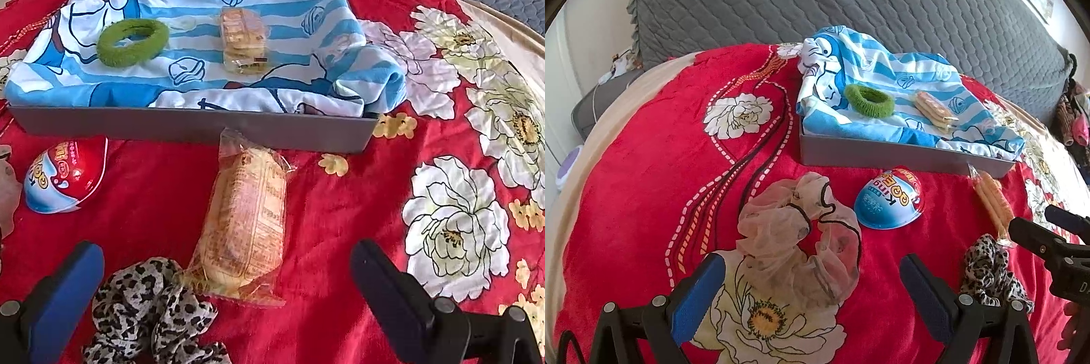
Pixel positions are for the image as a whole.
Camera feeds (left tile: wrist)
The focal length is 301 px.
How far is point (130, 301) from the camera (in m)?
0.130
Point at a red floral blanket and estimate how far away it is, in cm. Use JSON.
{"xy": [452, 205], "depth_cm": 16.7}
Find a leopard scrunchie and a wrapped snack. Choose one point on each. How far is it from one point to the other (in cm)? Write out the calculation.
Leopard scrunchie: pixel (159, 347), depth ~ 12.4 cm
Wrapped snack: pixel (243, 39), depth ~ 24.0 cm
Difference across the image ~ 19.8 cm
Depth difference = 24.0 - 12.4 = 11.6 cm
Total distance = sqrt(difference across the image**2 + depth difference**2) = sqrt(19.8**2 + 11.6**2) = 22.9 cm
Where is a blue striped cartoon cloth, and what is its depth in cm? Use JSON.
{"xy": [212, 9], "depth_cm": 32.4}
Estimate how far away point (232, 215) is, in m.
0.145
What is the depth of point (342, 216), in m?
0.177
